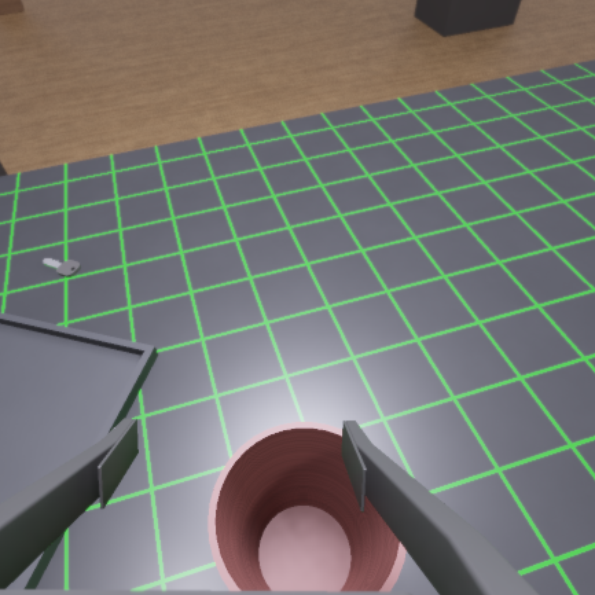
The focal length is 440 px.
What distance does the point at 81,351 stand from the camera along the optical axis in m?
0.331

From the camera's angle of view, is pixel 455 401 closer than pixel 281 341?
Yes

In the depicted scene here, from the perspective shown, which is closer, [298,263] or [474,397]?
[474,397]

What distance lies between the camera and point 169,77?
210.0 centimetres

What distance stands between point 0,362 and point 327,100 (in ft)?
6.061

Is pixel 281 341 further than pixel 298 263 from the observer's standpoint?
No

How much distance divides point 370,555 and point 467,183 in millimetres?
386

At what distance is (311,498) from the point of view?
249mm

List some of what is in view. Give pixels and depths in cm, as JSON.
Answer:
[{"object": "cup", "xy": [297, 518], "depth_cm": 25.1}, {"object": "tray", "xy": [15, 411], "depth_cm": 29.7}, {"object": "key", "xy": [63, 267], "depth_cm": 39.2}]

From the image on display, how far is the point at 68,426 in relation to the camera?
28.9 centimetres

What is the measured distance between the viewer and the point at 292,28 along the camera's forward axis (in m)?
2.462

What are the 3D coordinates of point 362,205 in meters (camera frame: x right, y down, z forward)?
(0.063, -0.090, 0.452)

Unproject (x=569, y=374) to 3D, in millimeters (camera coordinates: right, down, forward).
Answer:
(192, 56, 322)

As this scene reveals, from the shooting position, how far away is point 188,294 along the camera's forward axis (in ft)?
1.225

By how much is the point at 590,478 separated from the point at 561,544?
48 millimetres

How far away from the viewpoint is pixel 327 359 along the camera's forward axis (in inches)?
12.99

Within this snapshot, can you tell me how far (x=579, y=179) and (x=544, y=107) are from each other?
14.8cm

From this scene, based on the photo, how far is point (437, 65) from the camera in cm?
211.9
